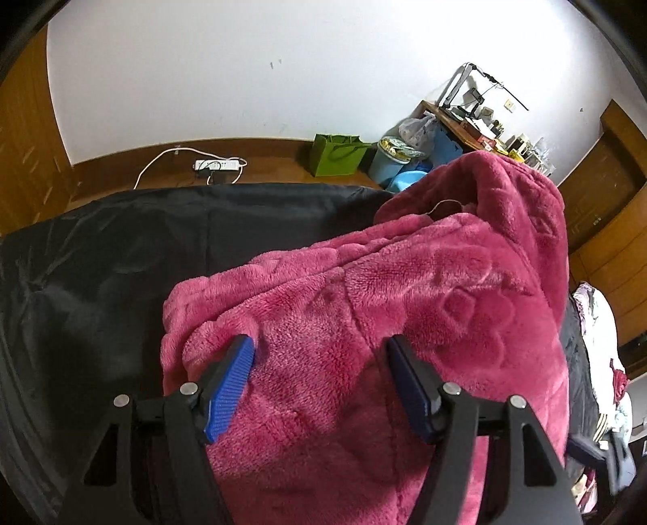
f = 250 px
Input: Need depth of point (460, 400) from the camera.
A) 35 millimeters
B) 118 millimeters
C) 64 millimeters
D) 219 millimeters
Output: C
Input: Need depth of point (245, 465) from the camera.
A) 17 millimeters
B) 76 millimeters
C) 46 millimeters
D) 28 millimeters
Output: B
Input: Need depth of point (258, 158) from the camera.
A) 10192 millimeters
B) 2780 millimeters
C) 5322 millimeters
D) 1452 millimeters
Output: D
Input: Need depth of point (128, 368) from the camera.
A) 146 millimeters
B) 1098 millimeters
C) 286 millimeters
D) 560 millimeters
Output: A
Input: Need depth of point (237, 240) from the camera.
A) 117 millimeters
B) 449 millimeters
C) 229 millimeters
D) 880 millimeters
Output: C
